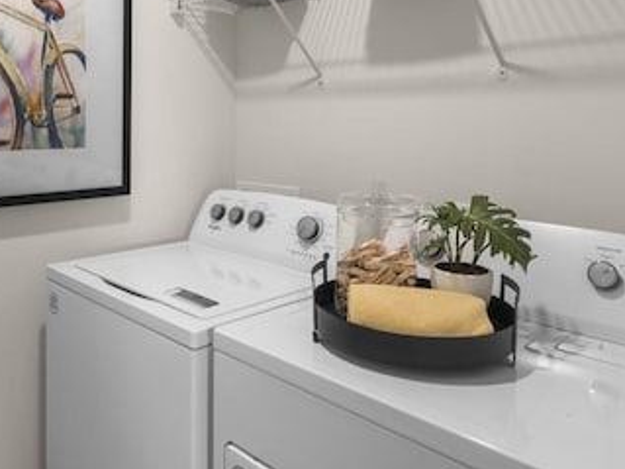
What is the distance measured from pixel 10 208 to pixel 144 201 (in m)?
0.41

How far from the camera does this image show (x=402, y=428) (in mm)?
858

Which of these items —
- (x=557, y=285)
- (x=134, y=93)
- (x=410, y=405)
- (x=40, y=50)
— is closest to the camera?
(x=410, y=405)

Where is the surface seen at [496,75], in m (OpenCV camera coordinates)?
(0.42, -0.37, 1.48)

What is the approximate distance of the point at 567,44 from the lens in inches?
54.2

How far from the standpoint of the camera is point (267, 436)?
1.03m

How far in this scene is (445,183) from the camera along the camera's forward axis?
1603mm

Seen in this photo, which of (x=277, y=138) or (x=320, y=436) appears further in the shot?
(x=277, y=138)

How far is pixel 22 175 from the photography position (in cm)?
151

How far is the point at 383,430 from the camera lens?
2.89 ft

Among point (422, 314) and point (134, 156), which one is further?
point (134, 156)

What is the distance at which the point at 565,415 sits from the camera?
34.9 inches

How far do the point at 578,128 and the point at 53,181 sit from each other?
1.26 m

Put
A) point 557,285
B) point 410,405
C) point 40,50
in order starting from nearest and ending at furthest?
point 410,405
point 557,285
point 40,50

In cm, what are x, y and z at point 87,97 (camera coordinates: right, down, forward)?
(-62, -38, 162)

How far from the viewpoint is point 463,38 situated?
60.1 inches

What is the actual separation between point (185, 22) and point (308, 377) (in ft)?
4.36

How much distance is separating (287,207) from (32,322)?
0.77 m

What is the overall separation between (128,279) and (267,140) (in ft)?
2.52

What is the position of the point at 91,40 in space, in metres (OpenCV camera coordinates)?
(-0.61, -0.53, 1.61)

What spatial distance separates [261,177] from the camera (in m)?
2.04

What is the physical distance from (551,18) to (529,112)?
0.66 ft

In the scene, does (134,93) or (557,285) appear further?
(134,93)
